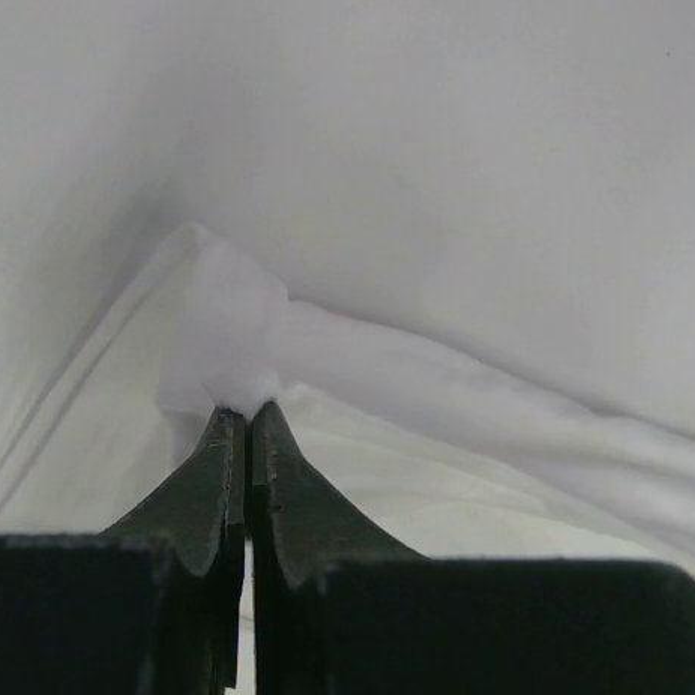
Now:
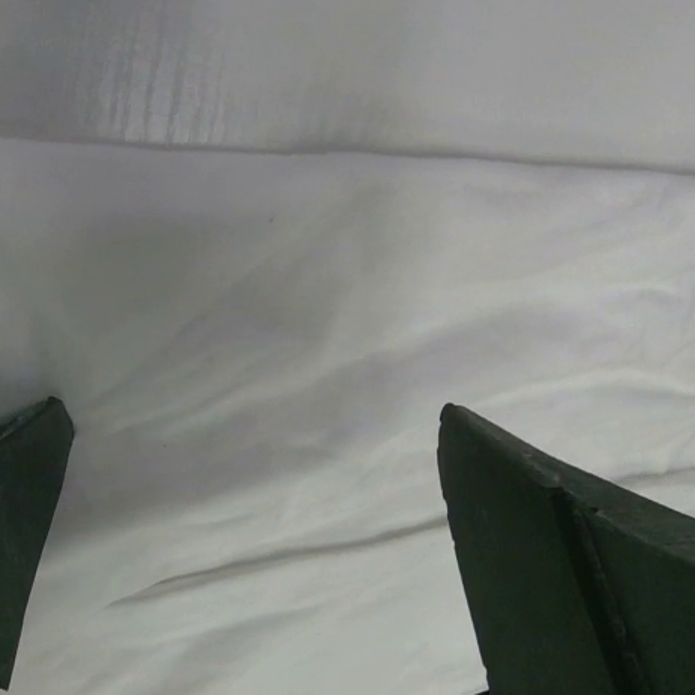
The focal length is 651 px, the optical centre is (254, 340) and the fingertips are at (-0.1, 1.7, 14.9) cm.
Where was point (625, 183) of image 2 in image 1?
[638, 428]
